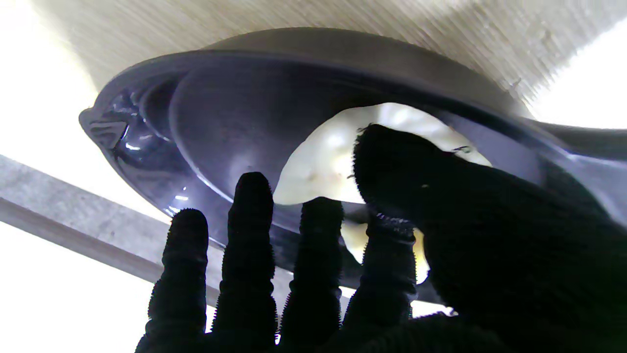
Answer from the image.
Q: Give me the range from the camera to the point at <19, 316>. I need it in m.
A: 0.275
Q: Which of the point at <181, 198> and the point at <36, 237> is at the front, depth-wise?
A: point at <181, 198>
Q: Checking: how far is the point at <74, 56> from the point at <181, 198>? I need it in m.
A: 0.095
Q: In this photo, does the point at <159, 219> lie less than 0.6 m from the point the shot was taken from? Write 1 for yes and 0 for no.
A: 1
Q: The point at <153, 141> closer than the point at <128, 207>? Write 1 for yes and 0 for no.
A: 1
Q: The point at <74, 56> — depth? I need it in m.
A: 0.122
